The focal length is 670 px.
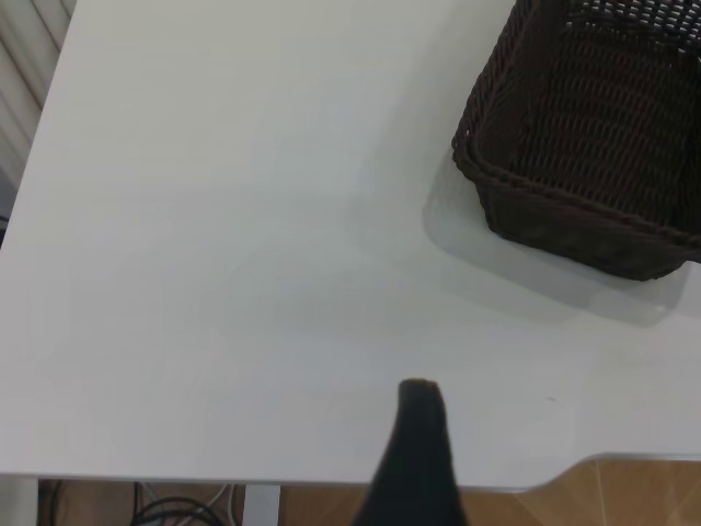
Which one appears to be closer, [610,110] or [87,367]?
[87,367]

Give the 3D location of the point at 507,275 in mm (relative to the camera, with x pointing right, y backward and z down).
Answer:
(117, -523, 4)

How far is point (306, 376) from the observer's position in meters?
0.487

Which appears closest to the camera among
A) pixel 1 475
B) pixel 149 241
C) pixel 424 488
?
pixel 424 488

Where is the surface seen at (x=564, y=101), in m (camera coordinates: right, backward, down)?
(0.182, -0.595, -0.150)

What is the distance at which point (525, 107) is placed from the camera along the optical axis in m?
0.579

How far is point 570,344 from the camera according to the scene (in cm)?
49.8

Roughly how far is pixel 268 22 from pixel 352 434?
1.299 ft

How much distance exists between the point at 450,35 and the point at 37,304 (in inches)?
16.80

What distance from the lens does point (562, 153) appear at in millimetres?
571

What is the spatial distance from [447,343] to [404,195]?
13.2cm

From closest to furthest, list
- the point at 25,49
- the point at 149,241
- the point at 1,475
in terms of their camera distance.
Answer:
the point at 1,475, the point at 149,241, the point at 25,49

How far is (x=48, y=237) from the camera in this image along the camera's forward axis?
0.537m

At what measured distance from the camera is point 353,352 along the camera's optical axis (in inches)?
19.50

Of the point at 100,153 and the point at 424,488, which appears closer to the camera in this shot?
the point at 424,488

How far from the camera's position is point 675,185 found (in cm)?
55.7

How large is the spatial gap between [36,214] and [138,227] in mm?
84

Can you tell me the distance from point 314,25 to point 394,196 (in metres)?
0.201

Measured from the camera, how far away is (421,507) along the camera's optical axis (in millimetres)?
84

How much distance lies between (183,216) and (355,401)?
207 mm

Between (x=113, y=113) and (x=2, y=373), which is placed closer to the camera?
(x=2, y=373)

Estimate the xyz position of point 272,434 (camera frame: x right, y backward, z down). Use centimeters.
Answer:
(-6.0, -46.9, 11.4)

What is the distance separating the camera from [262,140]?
22.79 inches
